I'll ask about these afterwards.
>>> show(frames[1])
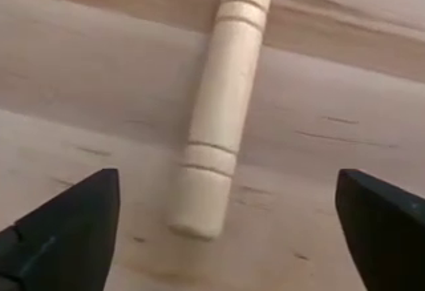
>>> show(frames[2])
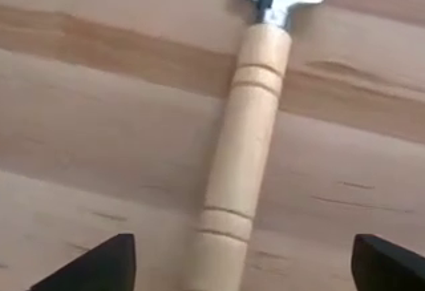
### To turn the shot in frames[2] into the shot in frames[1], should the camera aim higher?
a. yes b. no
b.

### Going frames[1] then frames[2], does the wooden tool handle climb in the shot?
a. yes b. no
b.

